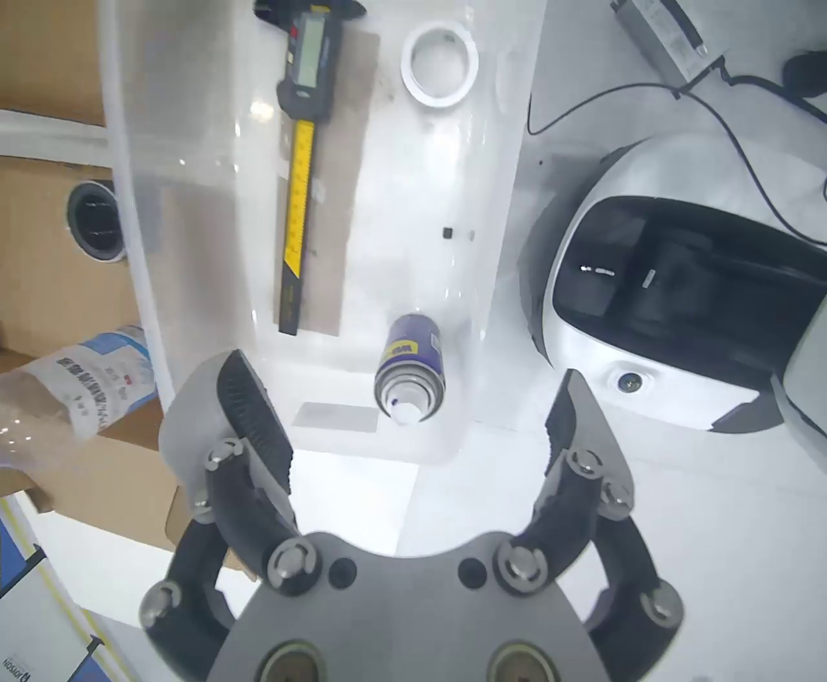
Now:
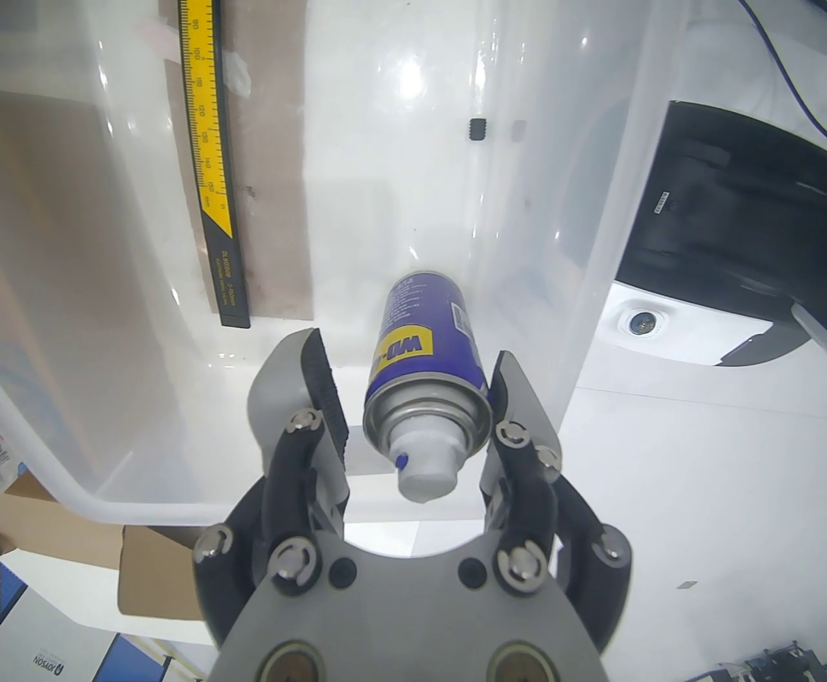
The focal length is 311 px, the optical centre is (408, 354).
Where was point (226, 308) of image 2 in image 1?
[284, 321]
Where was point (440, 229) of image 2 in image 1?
[427, 285]
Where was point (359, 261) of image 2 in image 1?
[374, 301]
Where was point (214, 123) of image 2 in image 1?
[301, 214]
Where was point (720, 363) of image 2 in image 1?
[711, 428]
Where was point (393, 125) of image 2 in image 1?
[402, 224]
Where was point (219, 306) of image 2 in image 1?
[280, 319]
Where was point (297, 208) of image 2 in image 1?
[340, 265]
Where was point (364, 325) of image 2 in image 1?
[373, 344]
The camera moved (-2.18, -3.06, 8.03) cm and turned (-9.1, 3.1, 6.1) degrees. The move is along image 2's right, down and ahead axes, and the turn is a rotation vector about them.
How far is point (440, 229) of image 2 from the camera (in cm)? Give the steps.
Same point in image 1: (427, 285)
Lens distortion: small
With the camera's turn undone = (427, 285) rotated by (9.1, -3.1, -6.1) degrees = (400, 230)
Parallax in x = 400 - 440 = -40 px
Pixels from centre = 400 - 408 = -8 px
Depth = (focal length · move right - pixels from centre · move ahead) / parallax = (311 · (-2.18) - (-8) · 8.03) / (-40) = (-677.98 - (-64.24)) / (-40) = -613.74 / (-40) = 15.3 cm
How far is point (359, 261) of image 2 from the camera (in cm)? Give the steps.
Same point in image 1: (374, 301)
Lens distortion: small
With the camera's turn undone = (374, 301) rotated by (9.1, -3.1, -6.1) degrees = (347, 253)
Parallax in x = 347 - 359 = -12 px
Pixels from centre = 347 - 408 = -61 px
Depth = (focal length · move right - pixels from centre · move ahead) / parallax = (311 · (-2.18) - (-61) · 8.03) / (-12) = (-677.98 - (-489.83)) / (-12) = -188.15 / (-12) = 15.7 cm
